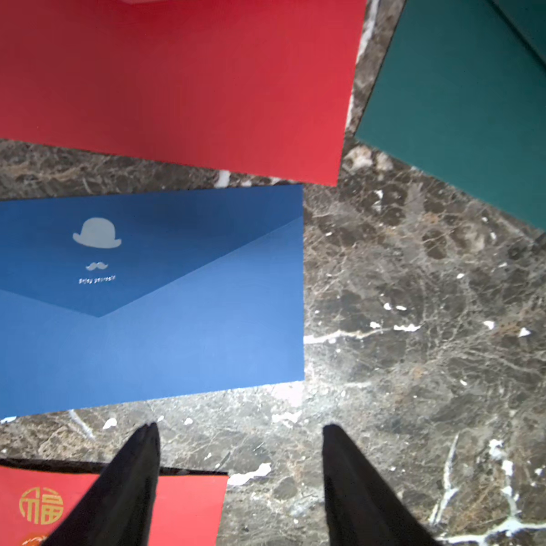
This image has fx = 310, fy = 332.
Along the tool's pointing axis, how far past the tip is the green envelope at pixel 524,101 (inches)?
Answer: 5.2
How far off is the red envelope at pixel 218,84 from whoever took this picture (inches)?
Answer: 6.0
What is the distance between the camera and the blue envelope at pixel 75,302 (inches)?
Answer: 6.2
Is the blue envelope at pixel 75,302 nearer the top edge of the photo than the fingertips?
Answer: yes
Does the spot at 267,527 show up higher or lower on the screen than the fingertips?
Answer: lower
